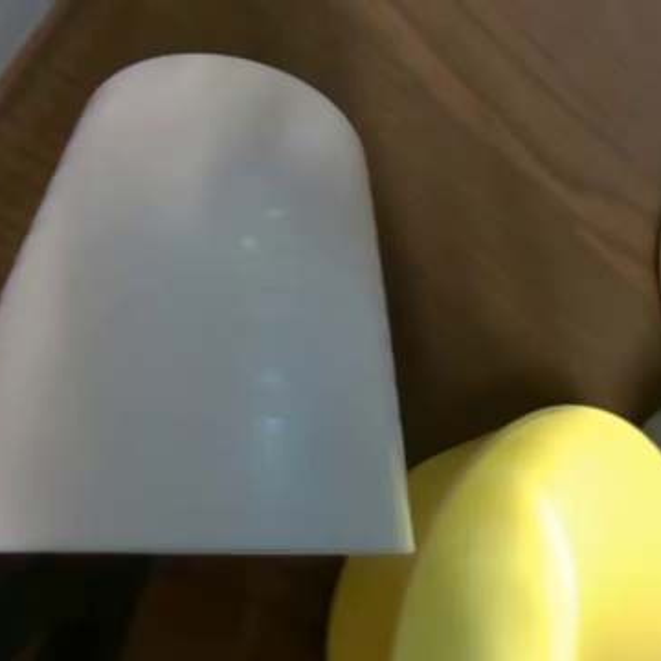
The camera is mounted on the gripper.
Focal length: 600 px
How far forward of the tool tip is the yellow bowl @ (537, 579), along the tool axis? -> 7.0 cm
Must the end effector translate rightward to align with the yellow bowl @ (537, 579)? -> yes
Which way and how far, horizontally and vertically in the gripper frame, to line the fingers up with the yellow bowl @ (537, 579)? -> right 4.3 cm; down 8.3 cm
